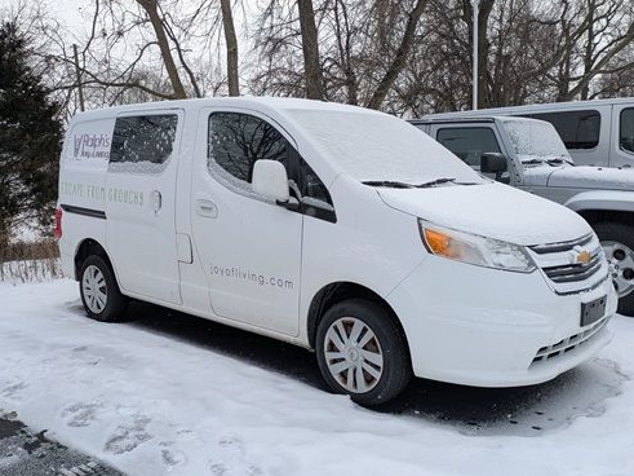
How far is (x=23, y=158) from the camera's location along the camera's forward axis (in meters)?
14.4

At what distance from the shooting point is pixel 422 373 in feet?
11.5

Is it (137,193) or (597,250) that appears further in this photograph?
(137,193)

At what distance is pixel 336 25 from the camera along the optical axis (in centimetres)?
1626

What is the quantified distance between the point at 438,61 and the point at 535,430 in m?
19.6

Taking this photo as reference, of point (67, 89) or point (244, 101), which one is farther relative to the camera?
point (67, 89)

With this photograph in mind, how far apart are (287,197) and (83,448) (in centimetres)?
194

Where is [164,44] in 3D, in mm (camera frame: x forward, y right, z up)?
(19180, -4749, 6010)

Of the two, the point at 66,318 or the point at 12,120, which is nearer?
the point at 66,318

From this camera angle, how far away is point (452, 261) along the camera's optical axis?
3.39 m

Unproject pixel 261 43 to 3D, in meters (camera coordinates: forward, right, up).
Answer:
(16.42, -1.48, 5.20)

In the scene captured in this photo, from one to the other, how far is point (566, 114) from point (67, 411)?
692 cm

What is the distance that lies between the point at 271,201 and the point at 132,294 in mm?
2050

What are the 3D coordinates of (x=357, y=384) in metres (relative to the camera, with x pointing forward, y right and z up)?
(3.77, 0.25, -0.93)

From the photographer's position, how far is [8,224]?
13.8 meters

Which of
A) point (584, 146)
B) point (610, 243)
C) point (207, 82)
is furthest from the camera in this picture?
point (207, 82)

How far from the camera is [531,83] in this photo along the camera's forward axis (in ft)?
81.3

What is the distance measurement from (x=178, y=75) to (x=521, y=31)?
13.6m

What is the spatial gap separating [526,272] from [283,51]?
1454cm

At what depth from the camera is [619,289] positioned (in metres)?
5.81

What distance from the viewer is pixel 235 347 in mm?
5133

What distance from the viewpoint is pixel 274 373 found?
14.6 ft

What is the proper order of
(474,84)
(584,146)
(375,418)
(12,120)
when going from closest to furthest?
(375,418), (584,146), (12,120), (474,84)
